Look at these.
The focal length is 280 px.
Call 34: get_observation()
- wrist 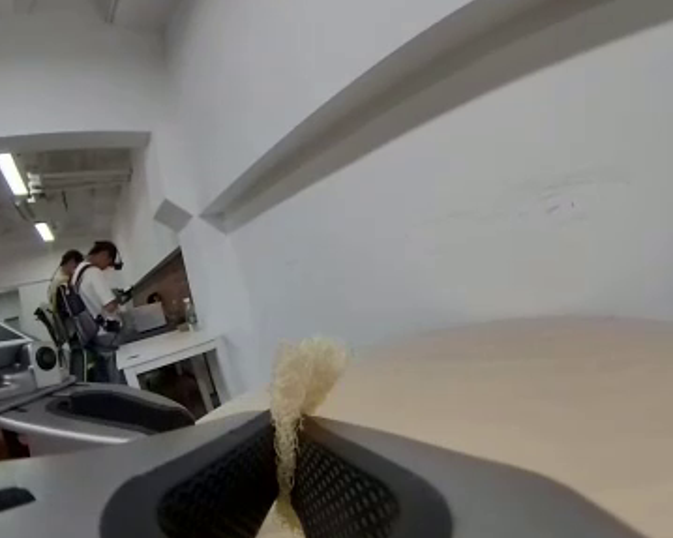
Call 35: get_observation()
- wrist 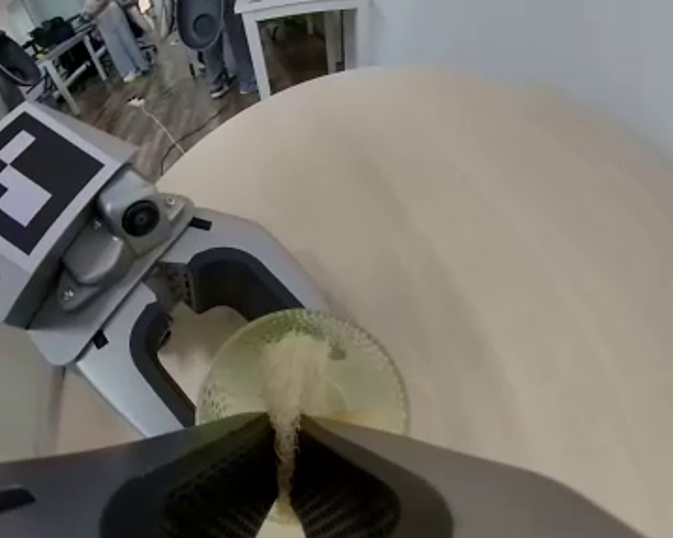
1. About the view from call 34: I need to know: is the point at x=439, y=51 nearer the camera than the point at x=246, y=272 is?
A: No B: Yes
B
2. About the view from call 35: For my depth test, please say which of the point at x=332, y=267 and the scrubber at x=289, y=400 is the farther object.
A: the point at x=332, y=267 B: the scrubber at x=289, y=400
A
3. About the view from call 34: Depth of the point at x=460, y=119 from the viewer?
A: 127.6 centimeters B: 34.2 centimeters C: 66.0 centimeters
C
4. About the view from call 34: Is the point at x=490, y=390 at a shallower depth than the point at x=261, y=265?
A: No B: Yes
B
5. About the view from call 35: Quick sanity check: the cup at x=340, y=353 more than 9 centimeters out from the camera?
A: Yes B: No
A
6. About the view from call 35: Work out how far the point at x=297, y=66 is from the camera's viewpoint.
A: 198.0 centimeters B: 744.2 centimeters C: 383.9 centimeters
A
